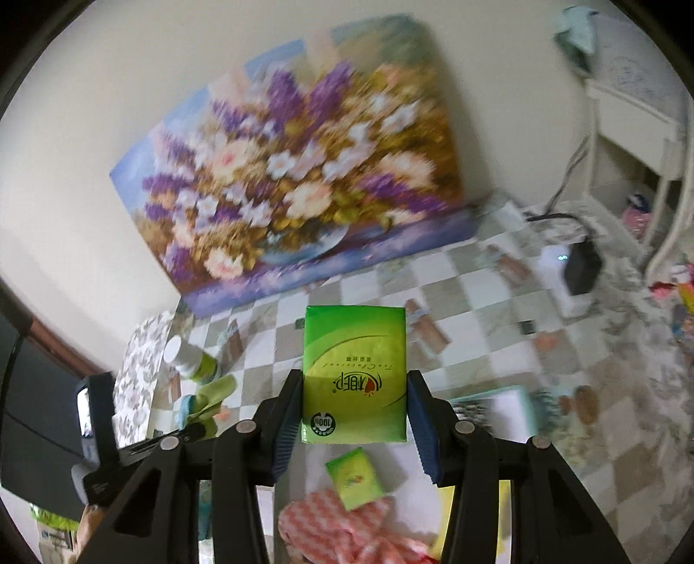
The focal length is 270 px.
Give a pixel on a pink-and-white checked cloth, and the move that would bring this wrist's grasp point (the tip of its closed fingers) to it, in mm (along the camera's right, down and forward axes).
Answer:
(343,527), offset (-10, 196, 79)

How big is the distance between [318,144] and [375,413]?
366 millimetres

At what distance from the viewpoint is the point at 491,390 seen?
0.254 m

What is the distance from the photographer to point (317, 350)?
0.113 meters

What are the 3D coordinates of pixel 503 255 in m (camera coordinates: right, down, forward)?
(0.248, -0.081, 0.379)

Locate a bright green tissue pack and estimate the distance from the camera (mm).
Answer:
(355, 373), 111 mm

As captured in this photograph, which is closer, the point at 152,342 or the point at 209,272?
the point at 209,272

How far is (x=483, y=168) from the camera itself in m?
0.423

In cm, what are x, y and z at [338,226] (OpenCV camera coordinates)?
(-2.2, -12.9, 41.9)

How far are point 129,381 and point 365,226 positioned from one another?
72.9cm

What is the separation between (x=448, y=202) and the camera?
15.30 inches

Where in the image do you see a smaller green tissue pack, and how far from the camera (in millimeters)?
(356,480), 241 millimeters

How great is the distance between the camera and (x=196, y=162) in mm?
336

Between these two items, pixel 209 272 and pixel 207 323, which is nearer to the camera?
pixel 209 272

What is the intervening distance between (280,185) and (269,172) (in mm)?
28

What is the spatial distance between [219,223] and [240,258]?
0.258ft

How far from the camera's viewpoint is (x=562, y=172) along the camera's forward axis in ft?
1.251

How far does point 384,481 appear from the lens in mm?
255

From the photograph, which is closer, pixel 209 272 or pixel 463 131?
pixel 463 131

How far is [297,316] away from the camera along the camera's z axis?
1.472ft
